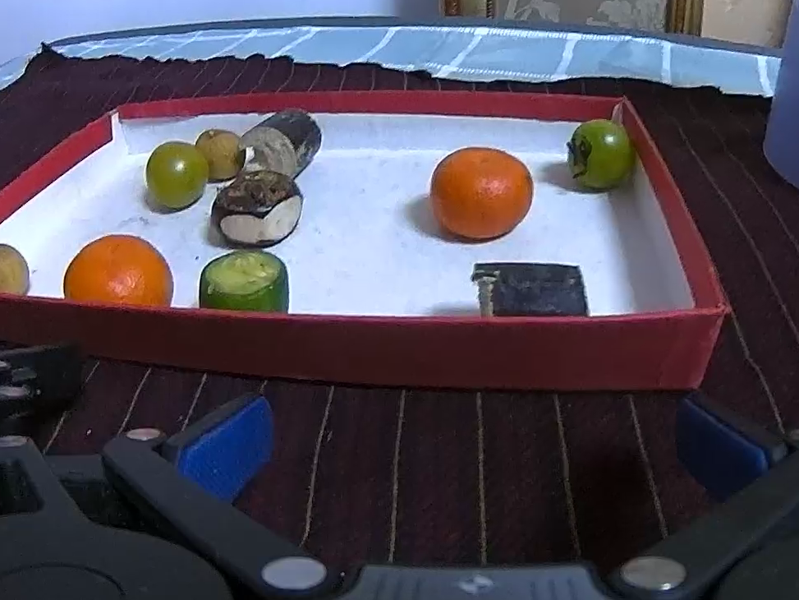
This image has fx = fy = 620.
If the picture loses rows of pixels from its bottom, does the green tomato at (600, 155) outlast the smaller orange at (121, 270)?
yes
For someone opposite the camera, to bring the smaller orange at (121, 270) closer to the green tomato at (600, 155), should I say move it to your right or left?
left
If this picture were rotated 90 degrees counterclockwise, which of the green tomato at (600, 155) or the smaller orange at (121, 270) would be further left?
the green tomato
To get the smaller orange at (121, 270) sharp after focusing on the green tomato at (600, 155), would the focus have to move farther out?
no
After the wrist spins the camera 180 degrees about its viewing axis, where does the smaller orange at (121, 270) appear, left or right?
right
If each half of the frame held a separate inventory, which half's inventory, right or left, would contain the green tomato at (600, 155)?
right
